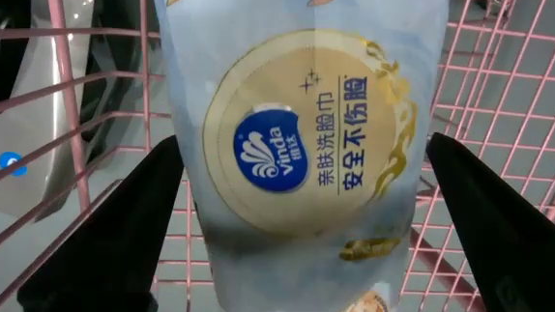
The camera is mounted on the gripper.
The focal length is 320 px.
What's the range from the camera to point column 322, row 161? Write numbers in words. Eighty-five millimetres
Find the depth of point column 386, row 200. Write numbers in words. Ninety-four millimetres
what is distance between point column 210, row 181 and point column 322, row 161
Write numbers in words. Thirty-two millimetres
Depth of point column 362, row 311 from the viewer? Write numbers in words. One hundred twelve millimetres
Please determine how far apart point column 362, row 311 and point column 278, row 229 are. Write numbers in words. Forty-nine millimetres
